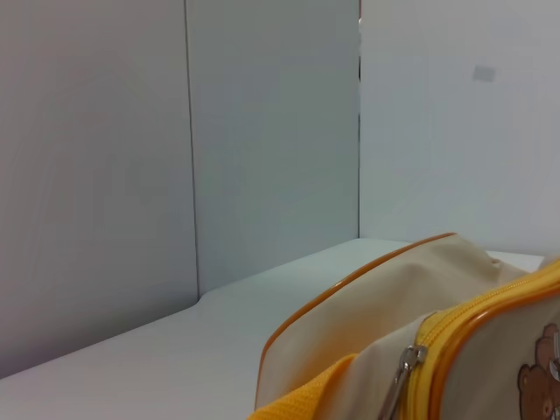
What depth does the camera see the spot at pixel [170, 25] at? 0.584m.
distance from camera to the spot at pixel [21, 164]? 0.460m.
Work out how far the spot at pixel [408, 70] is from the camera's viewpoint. 0.879m.
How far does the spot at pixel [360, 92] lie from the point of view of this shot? 0.929m.
